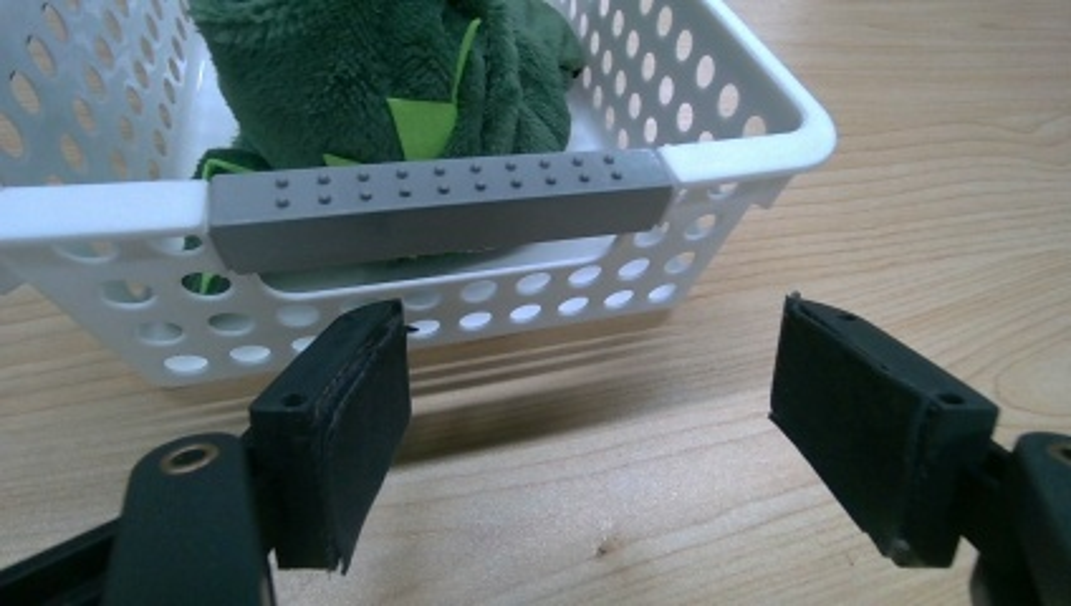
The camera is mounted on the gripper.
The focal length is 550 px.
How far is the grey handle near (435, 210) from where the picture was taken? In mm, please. about 92 mm
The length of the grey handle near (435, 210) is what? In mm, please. about 79 mm
